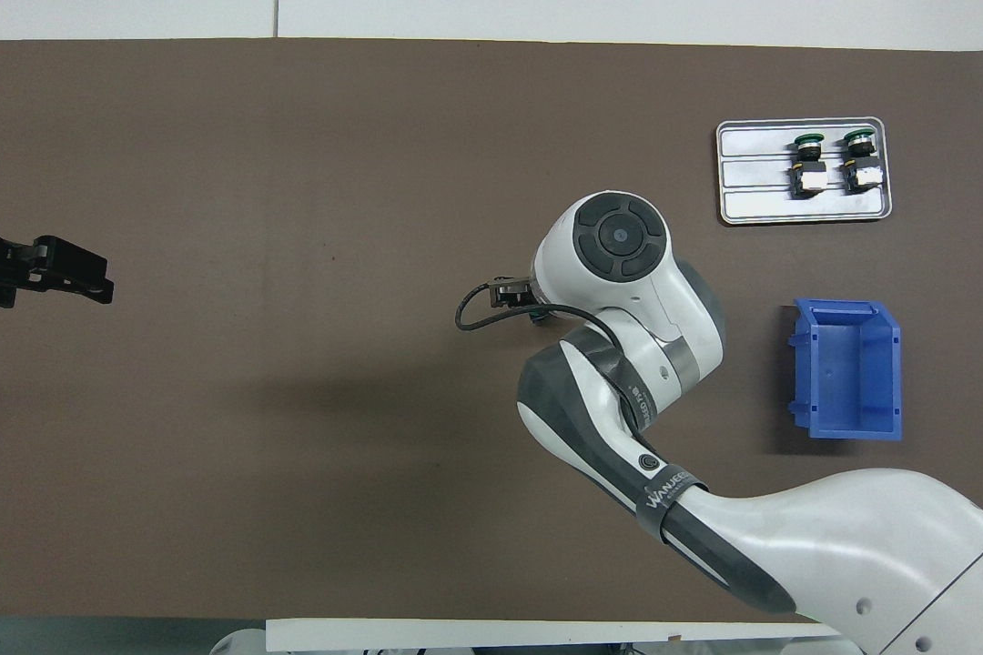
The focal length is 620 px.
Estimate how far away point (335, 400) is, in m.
0.844
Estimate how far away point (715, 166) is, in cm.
87.6
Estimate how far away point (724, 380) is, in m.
0.849
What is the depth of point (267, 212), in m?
0.855
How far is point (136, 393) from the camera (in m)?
0.840
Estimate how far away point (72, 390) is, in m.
0.843
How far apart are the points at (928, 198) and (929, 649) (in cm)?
73.2
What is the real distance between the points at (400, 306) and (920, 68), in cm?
80.6
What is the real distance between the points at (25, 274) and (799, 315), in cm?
82.1
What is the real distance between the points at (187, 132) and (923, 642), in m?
0.994
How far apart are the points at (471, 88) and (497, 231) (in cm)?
20.8
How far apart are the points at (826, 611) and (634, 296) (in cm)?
23.2
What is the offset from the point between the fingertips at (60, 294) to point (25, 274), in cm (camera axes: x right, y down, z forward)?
3.5, -1.2, -8.1
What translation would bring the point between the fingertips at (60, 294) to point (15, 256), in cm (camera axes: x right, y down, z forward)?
4.0, -2.4, -9.6
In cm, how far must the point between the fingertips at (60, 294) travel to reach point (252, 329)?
27.5
